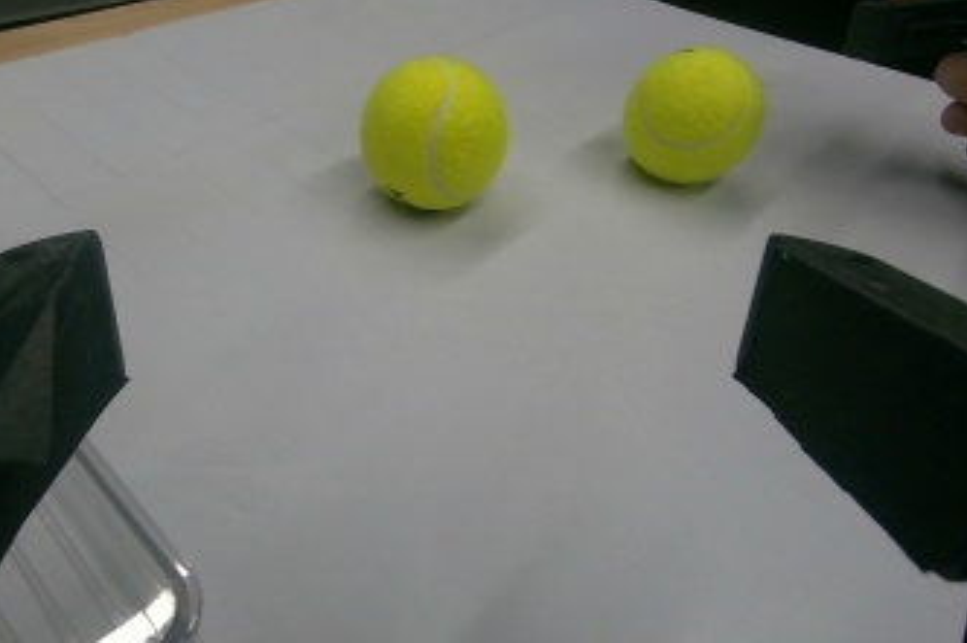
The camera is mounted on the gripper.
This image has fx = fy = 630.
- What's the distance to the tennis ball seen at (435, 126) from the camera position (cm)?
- ~25.7cm
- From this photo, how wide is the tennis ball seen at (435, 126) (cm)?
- ~6.1cm
